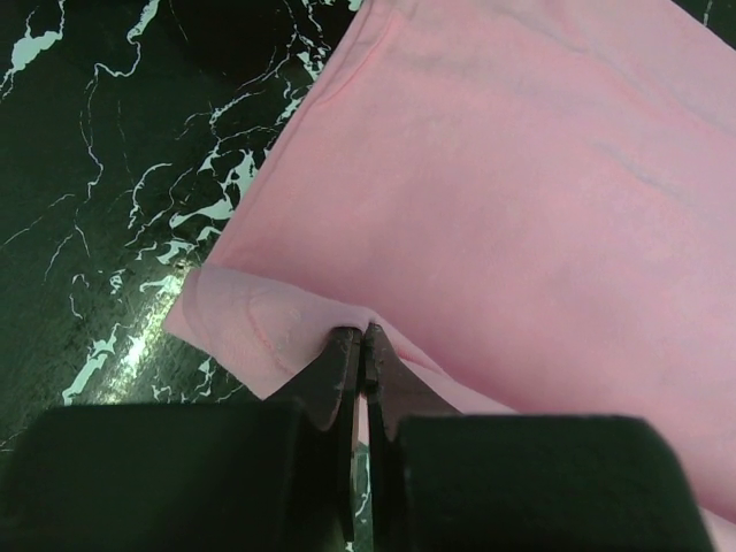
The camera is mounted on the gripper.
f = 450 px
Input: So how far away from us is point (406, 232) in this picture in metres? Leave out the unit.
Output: 0.259
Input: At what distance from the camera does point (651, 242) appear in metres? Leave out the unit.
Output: 0.292
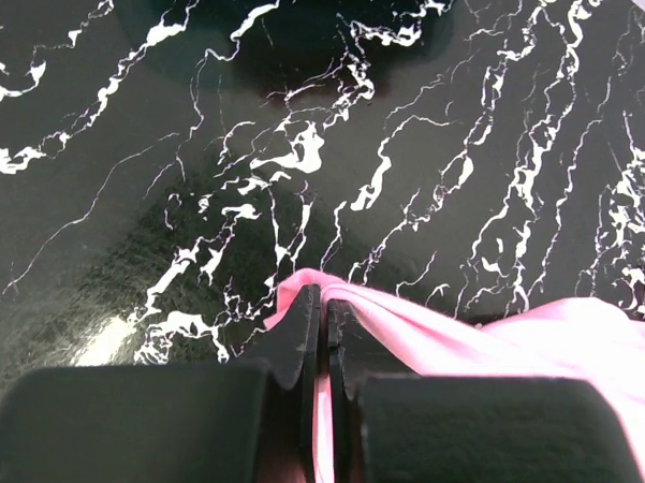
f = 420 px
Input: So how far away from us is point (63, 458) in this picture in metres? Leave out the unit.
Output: 0.030
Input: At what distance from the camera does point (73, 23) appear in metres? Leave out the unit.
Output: 0.269
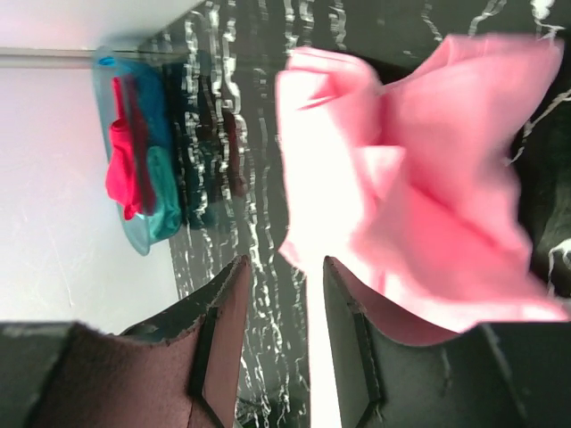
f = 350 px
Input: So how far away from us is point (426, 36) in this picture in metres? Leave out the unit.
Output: 0.204
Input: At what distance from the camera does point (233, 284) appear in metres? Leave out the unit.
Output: 0.107
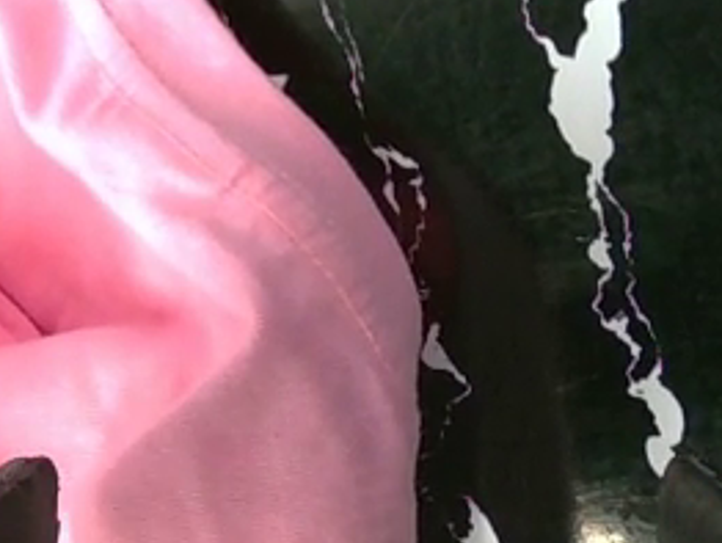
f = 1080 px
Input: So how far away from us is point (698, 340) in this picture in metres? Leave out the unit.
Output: 0.166
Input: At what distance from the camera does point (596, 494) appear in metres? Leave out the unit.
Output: 0.176
